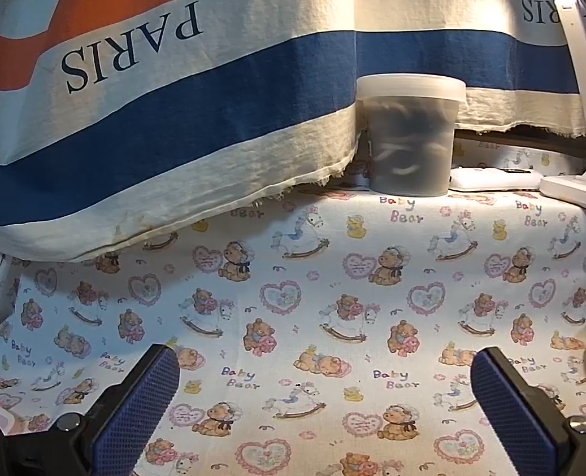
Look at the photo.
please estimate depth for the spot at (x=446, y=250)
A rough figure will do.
Approx. 0.28m

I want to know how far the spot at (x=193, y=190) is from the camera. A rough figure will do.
Approx. 0.24m

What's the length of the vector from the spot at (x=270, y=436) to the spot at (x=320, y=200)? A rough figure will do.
Approx. 0.19m

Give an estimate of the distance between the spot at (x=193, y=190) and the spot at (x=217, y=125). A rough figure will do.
Approx. 0.05m

